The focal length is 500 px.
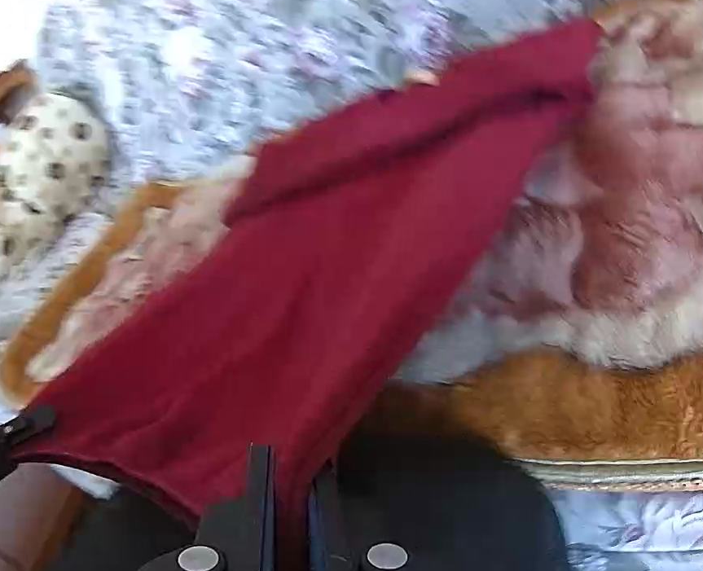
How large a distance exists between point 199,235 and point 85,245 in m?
0.354

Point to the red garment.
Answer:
(289, 308)

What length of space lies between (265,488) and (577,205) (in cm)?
23.6

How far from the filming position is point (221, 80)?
0.731m

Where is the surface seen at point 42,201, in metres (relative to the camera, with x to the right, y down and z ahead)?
(-0.549, -0.164, 0.777)

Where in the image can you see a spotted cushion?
(28,177)

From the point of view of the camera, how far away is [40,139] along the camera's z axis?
2.506ft

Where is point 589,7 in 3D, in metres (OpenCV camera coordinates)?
(0.272, -0.307, 0.449)

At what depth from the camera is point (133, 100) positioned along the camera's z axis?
0.837 meters

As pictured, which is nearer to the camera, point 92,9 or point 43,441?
point 43,441

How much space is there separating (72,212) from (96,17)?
1.268 feet

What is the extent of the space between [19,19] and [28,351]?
39.96 inches

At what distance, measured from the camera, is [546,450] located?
0.207 meters

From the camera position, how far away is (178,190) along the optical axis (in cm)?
87.7

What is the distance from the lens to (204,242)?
56.4 cm

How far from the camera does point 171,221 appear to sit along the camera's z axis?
705 mm

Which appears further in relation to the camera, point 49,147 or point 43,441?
point 49,147

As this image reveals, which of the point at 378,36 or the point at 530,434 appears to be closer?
the point at 530,434

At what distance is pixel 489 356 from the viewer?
248 millimetres
